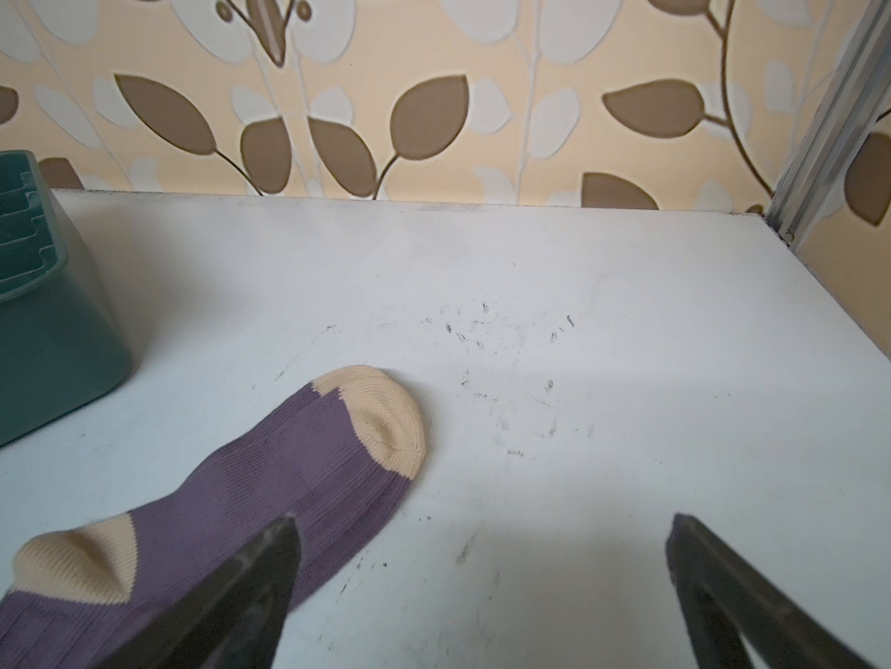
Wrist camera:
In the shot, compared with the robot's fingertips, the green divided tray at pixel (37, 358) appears higher.
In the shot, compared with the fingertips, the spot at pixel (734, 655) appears lower.
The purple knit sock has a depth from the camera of 21 centimetres.
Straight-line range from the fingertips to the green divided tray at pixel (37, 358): 29 centimetres.
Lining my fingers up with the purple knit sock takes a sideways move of 8 centimetres to the left.
